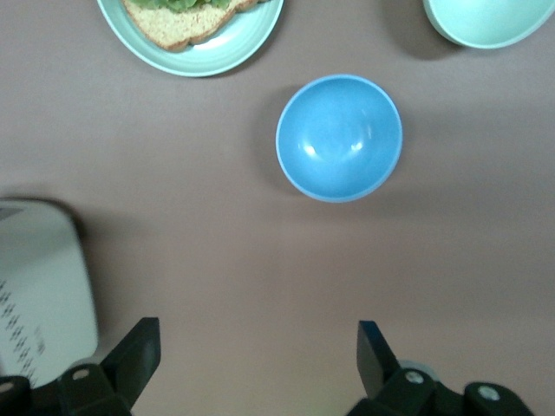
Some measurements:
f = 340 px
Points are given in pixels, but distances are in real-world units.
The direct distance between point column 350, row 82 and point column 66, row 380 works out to 342 mm.
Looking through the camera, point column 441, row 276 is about 470 mm away.
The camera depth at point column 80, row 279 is 439 mm.
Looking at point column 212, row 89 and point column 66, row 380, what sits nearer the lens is point column 66, row 380.
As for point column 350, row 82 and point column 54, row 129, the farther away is point column 54, row 129.
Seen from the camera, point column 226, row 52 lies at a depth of 375 mm.
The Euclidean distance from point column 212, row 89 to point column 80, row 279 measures 300 mm.
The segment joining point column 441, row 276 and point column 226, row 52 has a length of 405 mm.
